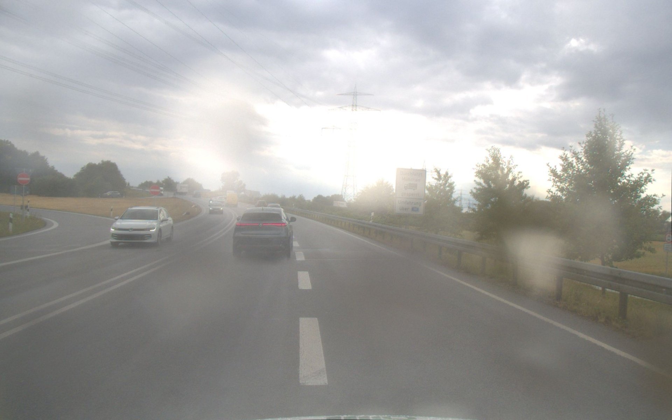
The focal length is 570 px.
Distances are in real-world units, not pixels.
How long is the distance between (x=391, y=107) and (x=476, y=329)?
22.8 m

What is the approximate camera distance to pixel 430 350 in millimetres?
6270

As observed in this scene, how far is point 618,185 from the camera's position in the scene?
17373mm

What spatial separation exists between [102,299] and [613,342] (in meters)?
7.82

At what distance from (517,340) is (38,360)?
525cm

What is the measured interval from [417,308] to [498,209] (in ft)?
67.5

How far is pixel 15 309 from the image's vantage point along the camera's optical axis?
846 centimetres

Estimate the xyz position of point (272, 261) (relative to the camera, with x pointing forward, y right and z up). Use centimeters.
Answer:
(1601, -195, -148)

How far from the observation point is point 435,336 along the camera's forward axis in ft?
22.7

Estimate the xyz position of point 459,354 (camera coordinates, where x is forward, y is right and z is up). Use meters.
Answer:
(6.09, 1.27, -1.52)

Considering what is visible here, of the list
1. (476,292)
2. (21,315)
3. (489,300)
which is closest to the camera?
(21,315)

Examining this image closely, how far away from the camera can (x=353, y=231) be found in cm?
3557

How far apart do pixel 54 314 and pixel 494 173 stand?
77.8 ft

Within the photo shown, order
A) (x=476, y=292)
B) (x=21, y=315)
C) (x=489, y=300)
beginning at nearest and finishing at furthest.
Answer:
(x=21, y=315) → (x=489, y=300) → (x=476, y=292)

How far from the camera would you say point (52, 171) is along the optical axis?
1518 inches

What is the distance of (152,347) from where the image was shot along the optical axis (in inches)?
250

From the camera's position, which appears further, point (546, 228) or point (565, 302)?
point (546, 228)

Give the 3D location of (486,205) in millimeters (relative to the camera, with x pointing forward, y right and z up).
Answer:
(28872, 7399, 45)

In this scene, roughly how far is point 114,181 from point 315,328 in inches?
1458

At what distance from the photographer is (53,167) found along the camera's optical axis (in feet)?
127

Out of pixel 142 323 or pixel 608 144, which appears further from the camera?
pixel 608 144

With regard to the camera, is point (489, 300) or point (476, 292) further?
point (476, 292)

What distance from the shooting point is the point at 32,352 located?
5928 mm
